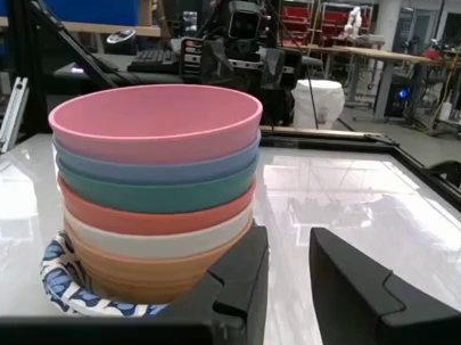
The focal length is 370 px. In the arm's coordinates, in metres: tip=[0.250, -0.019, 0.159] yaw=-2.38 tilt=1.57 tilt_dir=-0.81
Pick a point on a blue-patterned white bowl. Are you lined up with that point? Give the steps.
Blue-patterned white bowl: pixel (76, 296)
Where the gripper would land if it went straight down: below the picture
Offset right in the picture ≈ -0.120 m
Offset up in the picture ≈ 0.105 m
Picture right, in the arm's axes = (cos(yaw), sin(yaw)) = (cos(-2.38), sin(-2.38)) = (-0.724, -0.690)
Picture up, in the arm's axes = (-sin(yaw), cos(yaw)) = (0.690, -0.724)
Move = offset right · picture right + offset up · picture up = -0.120 · (-0.724, -0.690) + 0.105 · (0.690, -0.724) = (0.159, 0.007) m
New position = tip + move = (0.250, -0.019) + (0.159, 0.007) = (0.409, -0.012) m
Distance to move = √(0.159² + 0.007²) = 0.159 m
Lined up (within 0.02 m)? 0.159 ≥ 0.02, so no
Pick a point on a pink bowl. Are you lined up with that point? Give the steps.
Pink bowl: pixel (154, 123)
Where the gripper would land if it went straight down: below the picture
Offset right in the picture ≈ -0.100 m
Offset up in the picture ≈ 0.238 m
Picture right, in the arm's axes = (cos(yaw), sin(yaw)) = (cos(-2.38), sin(-2.38)) = (-0.724, -0.690)
Picture up, in the arm's axes = (-sin(yaw), cos(yaw)) = (0.690, -0.724)
Move = offset right · picture right + offset up · picture up = -0.100 · (-0.724, -0.690) + 0.238 · (0.690, -0.724) = (0.237, -0.103) m
New position = tip + move = (0.250, -0.019) + (0.237, -0.103) = (0.487, -0.122) m
Distance to move = √(0.237² + (-0.103)²) = 0.258 m
Lined up (within 0.02 m)? 0.258 ≥ 0.02, so no
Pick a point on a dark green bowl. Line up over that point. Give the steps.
Dark green bowl: pixel (205, 195)
Where the gripper would land if it went straight down: below the picture
Offset right in the picture ≈ -0.038 m
Offset up in the picture ≈ 0.121 m
Picture right, in the arm's axes = (cos(yaw), sin(yaw)) = (cos(-2.38), sin(-2.38)) = (-0.724, -0.690)
Picture up, in the arm's axes = (-sin(yaw), cos(yaw)) = (0.690, -0.724)
Move = offset right · picture right + offset up · picture up = -0.038 · (-0.724, -0.690) + 0.121 · (0.690, -0.724) = (0.111, -0.061) m
New position = tip + move = (0.250, -0.019) + (0.111, -0.061) = (0.361, -0.080) m
Distance to move = √(0.111² + (-0.061)²) = 0.127 m
Already lined up (within 0.02 m)? 0.127 ≥ 0.02, so no
